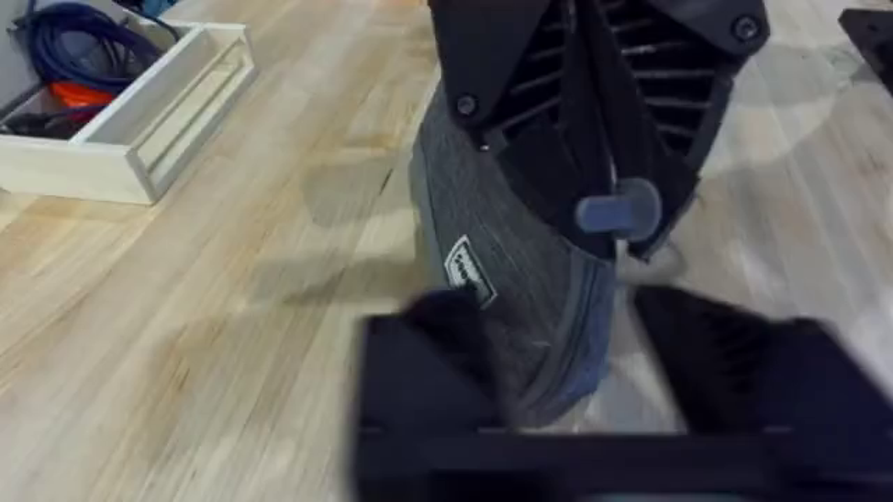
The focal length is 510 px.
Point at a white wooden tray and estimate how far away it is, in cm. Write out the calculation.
Pixel: (141, 117)
Endpoints: (40, 193), (251, 52)
Apparent span = √((251 - 40)² + (193 - 52)²) = 254 px
Actual span ≈ 19.5 cm
Depth = focal length × actual span / apparent span = 510 × 19.5 / 254 = 39.2 cm
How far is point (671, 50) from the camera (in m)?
0.14
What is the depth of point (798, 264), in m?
0.29
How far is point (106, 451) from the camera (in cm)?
22.6
